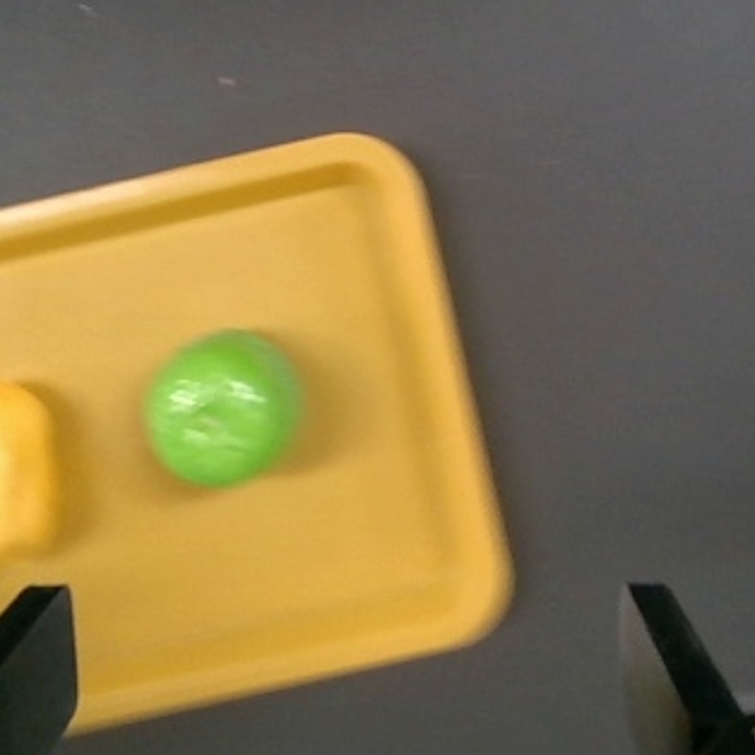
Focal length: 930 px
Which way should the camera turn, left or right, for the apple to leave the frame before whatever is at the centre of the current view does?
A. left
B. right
B
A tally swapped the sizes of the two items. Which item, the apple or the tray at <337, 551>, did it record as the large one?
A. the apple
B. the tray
A
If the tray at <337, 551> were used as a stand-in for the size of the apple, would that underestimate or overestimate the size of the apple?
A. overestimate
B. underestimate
A
